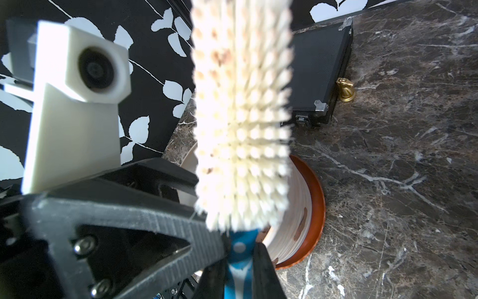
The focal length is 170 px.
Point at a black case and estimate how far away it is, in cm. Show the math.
Position in the image: (322, 46)
Edge pixels: (315, 125), (323, 27)
Size in pixels = √((323 - 315)² + (125 - 27)²) = 98 px
Physical size ≈ 20.5 cm
Depth = focal length · physical size / size in pixels = 170 · 20.5 / 98 = 35.6 cm
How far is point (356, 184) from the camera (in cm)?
29.1
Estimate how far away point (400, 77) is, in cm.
30.7
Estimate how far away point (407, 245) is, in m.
0.233
